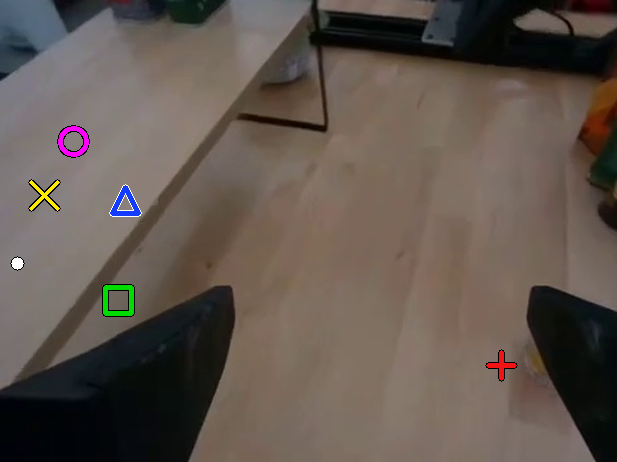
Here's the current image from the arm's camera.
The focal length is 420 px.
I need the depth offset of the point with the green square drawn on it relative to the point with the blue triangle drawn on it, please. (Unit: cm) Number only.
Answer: 14.0
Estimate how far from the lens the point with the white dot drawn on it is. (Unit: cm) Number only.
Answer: 22.5
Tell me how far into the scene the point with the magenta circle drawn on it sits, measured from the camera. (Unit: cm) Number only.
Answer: 29.0
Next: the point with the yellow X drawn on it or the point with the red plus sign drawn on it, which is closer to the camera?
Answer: point with the yellow X drawn on it
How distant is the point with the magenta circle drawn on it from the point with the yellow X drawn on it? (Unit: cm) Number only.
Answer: 5.1
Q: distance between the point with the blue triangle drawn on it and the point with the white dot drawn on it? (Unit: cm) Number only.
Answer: 6.0
